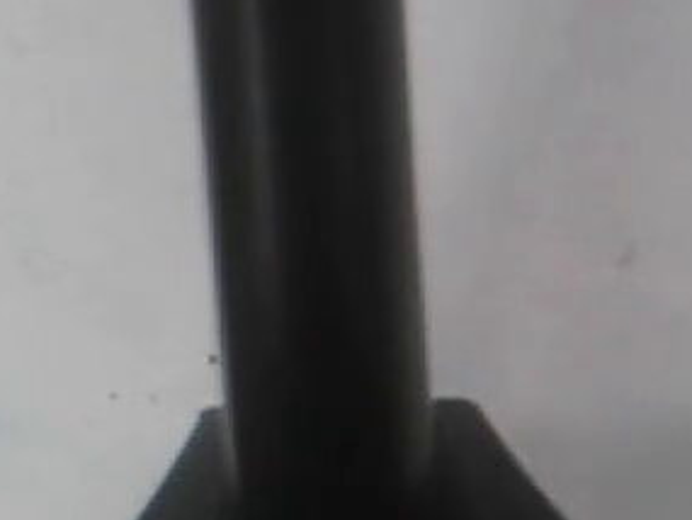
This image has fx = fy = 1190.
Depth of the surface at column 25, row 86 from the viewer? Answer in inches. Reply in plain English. The surface at column 25, row 86 appears at a camera distance of 5.5 in.
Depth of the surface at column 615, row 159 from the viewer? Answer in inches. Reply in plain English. The surface at column 615, row 159 appears at a camera distance of 5.3 in.
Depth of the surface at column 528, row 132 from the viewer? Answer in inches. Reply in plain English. The surface at column 528, row 132 appears at a camera distance of 5.3 in.
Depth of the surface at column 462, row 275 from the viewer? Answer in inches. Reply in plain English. The surface at column 462, row 275 appears at a camera distance of 5.7 in.
